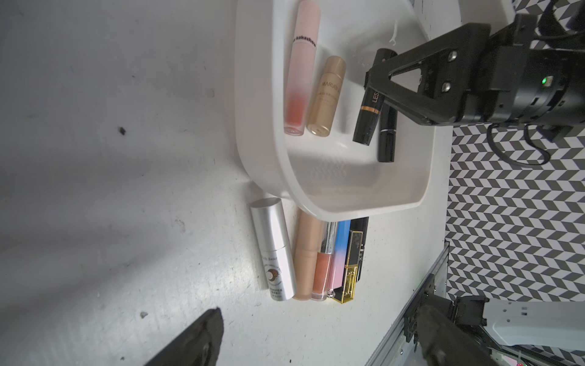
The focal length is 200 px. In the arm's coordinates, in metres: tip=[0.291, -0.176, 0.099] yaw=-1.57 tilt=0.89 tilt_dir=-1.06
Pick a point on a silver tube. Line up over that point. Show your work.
Silver tube: pixel (275, 250)
Going straight down, the gripper lands at: (229, 263)
Gap right in the image ≈ 0.027 m
Gap up in the image ≈ 0.007 m
Image right, in the arm's axes = (cos(yaw), sin(yaw)) = (cos(-1.57), sin(-1.57)) = (0.001, -1.000)
Image up, in the arm's axes = (-sin(yaw), cos(yaw)) = (1.000, 0.001)
Move = gap right × image right + gap up × image up = 0.027 × (0.001, -1.000) + 0.007 × (1.000, 0.001) = (0.007, -0.027) m
Target = tip + move = (0.291, -0.176) + (0.007, -0.027) = (0.298, -0.203) m
Distance to move = √(0.007² + (-0.027)²) = 0.028 m
Lined up to begin with (within 0.02 m)? 0.028 ≥ 0.02, so no
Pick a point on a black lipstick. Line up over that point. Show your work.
Black lipstick: pixel (367, 120)
Going straight down, the gripper lands at: (229, 263)
Gap right in the image ≈ 0.119 m
Gap up in the image ≈ 0.110 m
Image right, in the arm's axes = (cos(yaw), sin(yaw)) = (cos(-1.57), sin(-1.57)) = (0.001, -1.000)
Image up, in the arm's axes = (-sin(yaw), cos(yaw)) = (1.000, 0.001)
Move = gap right × image right + gap up × image up = 0.119 × (0.001, -1.000) + 0.110 × (1.000, 0.001) = (0.110, -0.119) m
Target = tip + move = (0.291, -0.176) + (0.110, -0.119) = (0.401, -0.295) m
Distance to move = √(0.110² + (-0.119)²) = 0.162 m
Lined up to begin with (within 0.02 m)? 0.162 ≥ 0.02, so no
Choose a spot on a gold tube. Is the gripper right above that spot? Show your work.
Gold tube: pixel (326, 95)
Going straight down, the gripper lands at: (229, 263)
Gap right in the image ≈ 0.085 m
Gap up in the image ≈ 0.129 m
Image right, in the arm's axes = (cos(yaw), sin(yaw)) = (cos(-1.57), sin(-1.57)) = (0.001, -1.000)
Image up, in the arm's axes = (-sin(yaw), cos(yaw)) = (1.000, 0.001)
Move = gap right × image right + gap up × image up = 0.085 × (0.001, -1.000) + 0.129 × (1.000, 0.001) = (0.129, -0.085) m
Target = tip + move = (0.291, -0.176) + (0.129, -0.085) = (0.420, -0.261) m
Distance to move = √(0.129² + (-0.085)²) = 0.154 m
Lined up (within 0.02 m)? 0.154 ≥ 0.02, so no
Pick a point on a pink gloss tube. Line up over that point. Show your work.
Pink gloss tube: pixel (300, 73)
Going straight down, the gripper lands at: (229, 263)
Gap right in the image ≈ 0.056 m
Gap up in the image ≈ 0.139 m
Image right, in the arm's axes = (cos(yaw), sin(yaw)) = (cos(-1.57), sin(-1.57)) = (0.001, -1.000)
Image up, in the arm's axes = (-sin(yaw), cos(yaw)) = (1.000, 0.001)
Move = gap right × image right + gap up × image up = 0.056 × (0.001, -1.000) + 0.139 × (1.000, 0.001) = (0.139, -0.056) m
Target = tip + move = (0.291, -0.176) + (0.139, -0.056) = (0.430, -0.232) m
Distance to move = √(0.139² + (-0.056)²) = 0.150 m
Lined up to begin with (within 0.02 m)? 0.150 ≥ 0.02, so no
